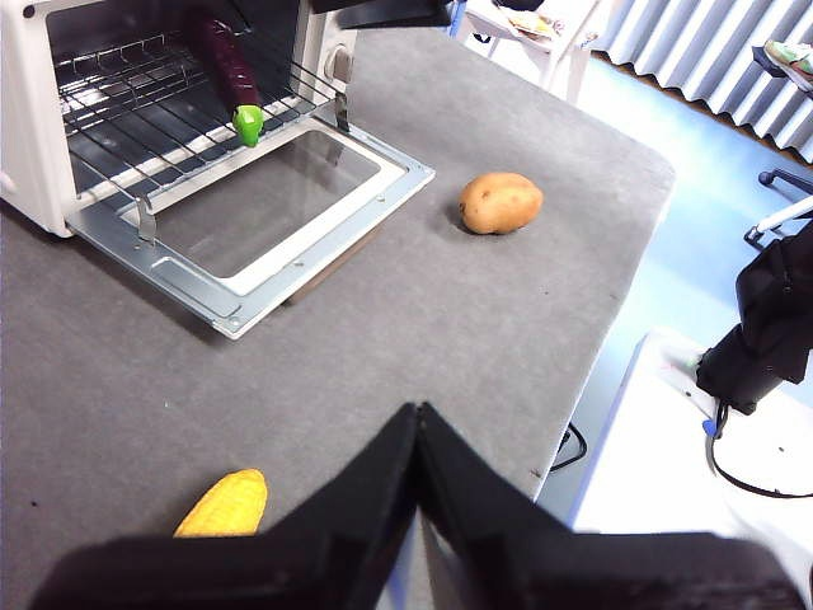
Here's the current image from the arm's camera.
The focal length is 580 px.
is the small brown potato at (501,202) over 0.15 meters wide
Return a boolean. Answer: False
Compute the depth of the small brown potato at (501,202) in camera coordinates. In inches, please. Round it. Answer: 23 inches
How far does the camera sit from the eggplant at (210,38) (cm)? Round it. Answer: 50 centimeters
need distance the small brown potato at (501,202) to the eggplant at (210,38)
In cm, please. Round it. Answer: 30 centimeters
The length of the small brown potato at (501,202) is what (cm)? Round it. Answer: 9 centimeters
